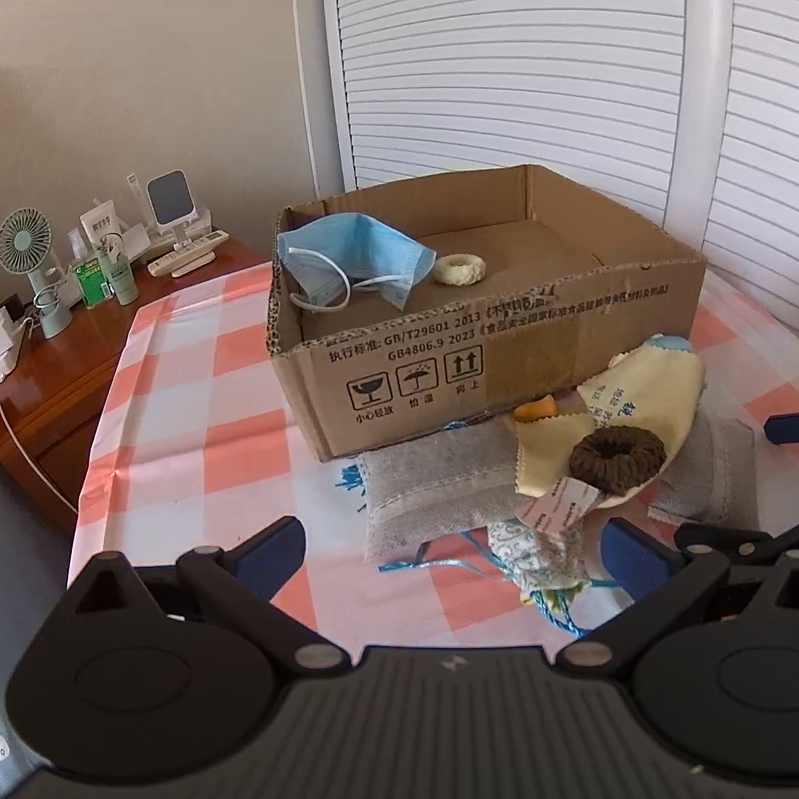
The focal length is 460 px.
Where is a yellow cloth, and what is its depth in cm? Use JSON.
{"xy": [651, 386], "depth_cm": 22.7}
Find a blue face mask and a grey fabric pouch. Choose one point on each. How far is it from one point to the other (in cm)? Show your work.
Blue face mask: at (320, 270), depth ≈ 28.1 cm
Grey fabric pouch: at (450, 481), depth ≈ 20.9 cm
Offset in the image plane ≈ 15.1 cm
Depth offset = 28.1 - 20.9 = 7.2 cm
Total distance = √(offset in the image plane² + depth offset²) = √(15.1² + 7.2²) = 16.7 cm
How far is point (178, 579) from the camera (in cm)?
8.0
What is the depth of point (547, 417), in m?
0.26
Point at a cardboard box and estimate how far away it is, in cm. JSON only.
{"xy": [582, 278], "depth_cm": 21.6}
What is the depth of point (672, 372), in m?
0.22
